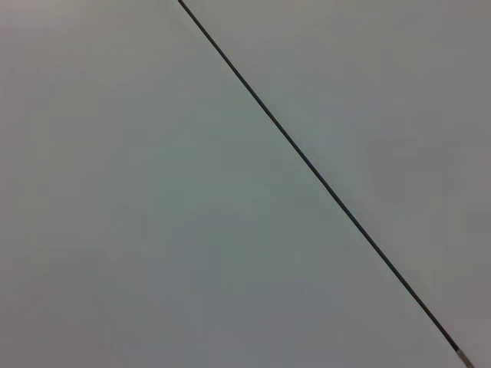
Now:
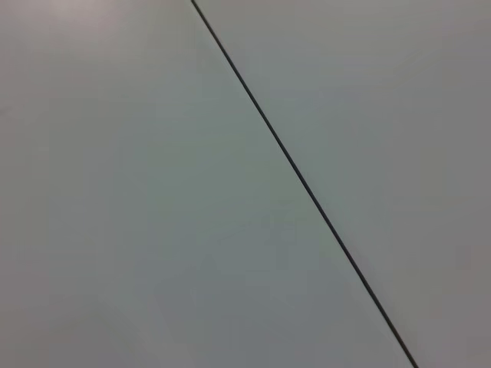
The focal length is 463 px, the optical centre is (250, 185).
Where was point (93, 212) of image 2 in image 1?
[60, 165]
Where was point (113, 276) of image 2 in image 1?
[90, 223]
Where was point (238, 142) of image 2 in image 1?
[195, 77]
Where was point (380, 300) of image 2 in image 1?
[347, 207]
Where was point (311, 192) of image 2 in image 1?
[272, 117]
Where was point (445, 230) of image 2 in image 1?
[401, 133]
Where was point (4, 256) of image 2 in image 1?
out of view
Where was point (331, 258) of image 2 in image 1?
[298, 176]
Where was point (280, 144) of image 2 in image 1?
[236, 74]
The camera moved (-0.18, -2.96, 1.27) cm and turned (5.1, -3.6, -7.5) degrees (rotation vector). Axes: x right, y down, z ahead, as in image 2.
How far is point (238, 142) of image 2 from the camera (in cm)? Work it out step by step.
Match in image 1: (195, 77)
Lens distortion: small
Without the rotation = (195, 77) rotated by (-5.1, 3.6, 7.5) degrees = (237, 116)
Disparity in y = 116 - 142 = -26 px
Pixels from centre = 116 - 185 = -69 px
Depth = (focal length × move down - pixels from centre × move ahead) / disparity = (463 × (-2.96) - (-69) × 1.27) / (-26) = (-1370.48 - (-87.63)) / (-26) = -1282.85 / (-26) = 49.3 cm
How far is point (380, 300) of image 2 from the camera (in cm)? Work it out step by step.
Match in image 1: (347, 207)
Lens distortion: small
Without the rotation = (347, 207) rotated by (-5.1, 3.6, 7.5) degrees = (372, 264)
Disparity in y = 264 - 300 = -36 px
Pixels from centre = 264 - 185 = 79 px
Depth = (focal length × move down - pixels from centre × move ahead) / disparity = (463 × (-2.96) - 79 × 1.27) / (-36) = (-1370.48 - 100.33) / (-36) = -1470.81 / (-36) = 40.9 cm
